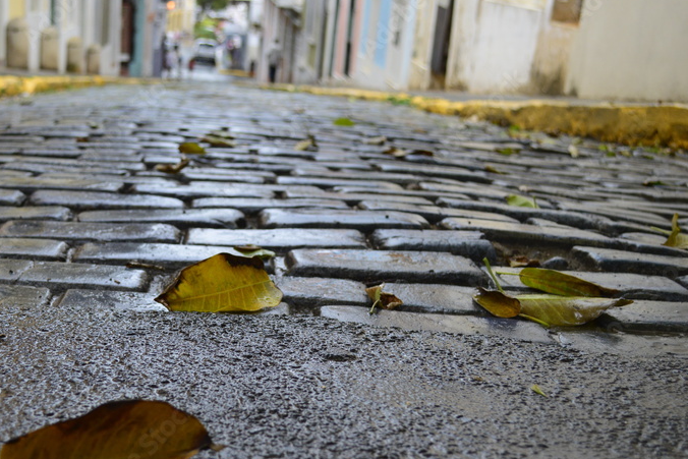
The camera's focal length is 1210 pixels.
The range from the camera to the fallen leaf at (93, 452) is 68 centimetres.
